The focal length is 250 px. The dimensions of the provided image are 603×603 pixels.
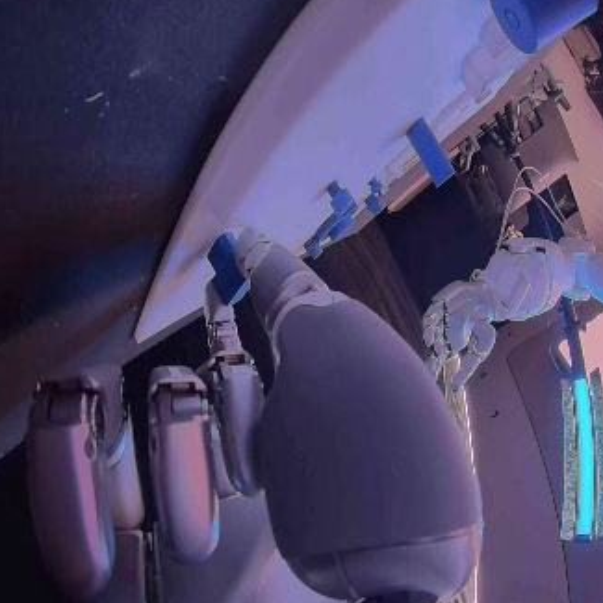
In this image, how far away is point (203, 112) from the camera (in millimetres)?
64

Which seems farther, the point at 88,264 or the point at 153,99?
the point at 88,264

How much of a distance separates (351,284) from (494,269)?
942 mm

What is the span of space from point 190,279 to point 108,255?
0.236 feet

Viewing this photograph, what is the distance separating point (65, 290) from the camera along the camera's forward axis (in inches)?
2.66

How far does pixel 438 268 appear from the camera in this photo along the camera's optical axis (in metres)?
2.494

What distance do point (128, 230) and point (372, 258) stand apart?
6.128ft

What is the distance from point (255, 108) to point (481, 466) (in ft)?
7.400

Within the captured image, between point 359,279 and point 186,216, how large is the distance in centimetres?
138.6

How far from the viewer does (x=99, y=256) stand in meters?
0.073

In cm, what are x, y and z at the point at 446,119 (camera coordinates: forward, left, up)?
(21.0, -14.5, 14.9)

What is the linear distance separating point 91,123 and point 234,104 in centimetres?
4.4

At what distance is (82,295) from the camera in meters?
0.078

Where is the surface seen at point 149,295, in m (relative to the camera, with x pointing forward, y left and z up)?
(0.125, 0.085, 0.005)

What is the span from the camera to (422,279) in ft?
8.569

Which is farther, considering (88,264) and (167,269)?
(167,269)

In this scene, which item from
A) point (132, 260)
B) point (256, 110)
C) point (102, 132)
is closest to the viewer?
point (102, 132)

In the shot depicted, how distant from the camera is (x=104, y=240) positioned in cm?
7.0

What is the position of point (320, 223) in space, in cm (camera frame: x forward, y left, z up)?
(27.4, -2.1, 6.9)

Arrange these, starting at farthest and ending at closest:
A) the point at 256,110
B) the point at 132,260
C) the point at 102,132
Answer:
the point at 132,260, the point at 256,110, the point at 102,132

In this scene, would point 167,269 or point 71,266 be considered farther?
point 167,269

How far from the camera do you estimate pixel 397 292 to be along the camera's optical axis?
216.1 centimetres

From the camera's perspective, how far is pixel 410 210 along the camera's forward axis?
2464 millimetres
